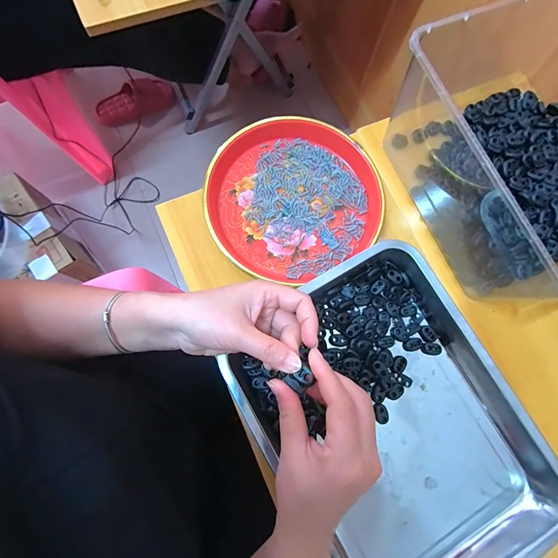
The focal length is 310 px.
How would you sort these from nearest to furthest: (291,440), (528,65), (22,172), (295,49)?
(291,440) → (528,65) → (22,172) → (295,49)

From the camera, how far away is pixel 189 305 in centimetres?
24.1

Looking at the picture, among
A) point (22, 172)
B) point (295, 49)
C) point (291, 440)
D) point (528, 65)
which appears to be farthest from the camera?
point (295, 49)

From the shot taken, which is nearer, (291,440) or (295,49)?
(291,440)

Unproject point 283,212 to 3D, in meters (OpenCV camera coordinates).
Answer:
(0.006, -0.086, 0.403)

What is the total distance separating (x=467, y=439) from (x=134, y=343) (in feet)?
1.294

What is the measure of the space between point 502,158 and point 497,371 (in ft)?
0.955

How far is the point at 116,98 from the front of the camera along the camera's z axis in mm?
985

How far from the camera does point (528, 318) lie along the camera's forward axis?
41.8 centimetres

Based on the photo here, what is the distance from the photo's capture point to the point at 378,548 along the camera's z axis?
0.346 m

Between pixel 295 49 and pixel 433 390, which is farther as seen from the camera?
pixel 295 49

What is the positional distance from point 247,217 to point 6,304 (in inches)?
10.14

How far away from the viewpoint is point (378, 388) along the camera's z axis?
14.44 inches

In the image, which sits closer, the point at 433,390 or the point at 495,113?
the point at 433,390

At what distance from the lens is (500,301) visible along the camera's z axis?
0.416m

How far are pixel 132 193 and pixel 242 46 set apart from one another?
561 mm

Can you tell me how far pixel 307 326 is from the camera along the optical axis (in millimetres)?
249

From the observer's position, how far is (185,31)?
75.3cm

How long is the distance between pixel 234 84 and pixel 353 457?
1.152m

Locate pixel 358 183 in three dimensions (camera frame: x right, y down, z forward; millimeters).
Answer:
(108, -130, 422)

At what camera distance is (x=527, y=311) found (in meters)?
0.420

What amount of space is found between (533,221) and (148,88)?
106.9cm

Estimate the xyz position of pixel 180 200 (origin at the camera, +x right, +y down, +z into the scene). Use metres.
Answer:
(-0.129, -0.102, 0.406)
